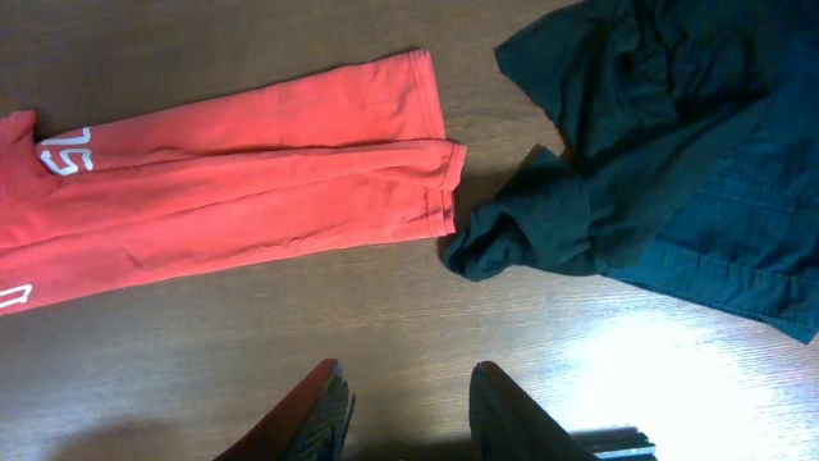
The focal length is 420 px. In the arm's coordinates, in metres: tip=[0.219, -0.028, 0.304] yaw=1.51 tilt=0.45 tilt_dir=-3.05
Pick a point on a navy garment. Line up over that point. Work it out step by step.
Navy garment: at (669, 82)
Where the gripper would land: (431, 271)
Gap right in the picture ~ 0.207 m
Gap up in the picture ~ 0.169 m
Picture right, in the arm's axes = (cos(yaw), sin(yaw)) = (cos(1.51), sin(1.51)) = (0.061, 0.998)
Picture up, in the arm's axes = (-sin(yaw), cos(yaw)) = (-0.998, 0.061)
Move = gap right * picture right + gap up * picture up = 0.207 * (0.061, 0.998) + 0.169 * (-0.998, 0.061) = (-0.156, 0.217) m
Goal = tip + move = (0.219, -0.028) + (-0.156, 0.217) = (0.063, 0.189) m
Length of the move = sqrt((-0.156)**2 + 0.217**2) = 0.267 m
Lined up already (within 0.02 m)? 0.267 >= 0.02, so no
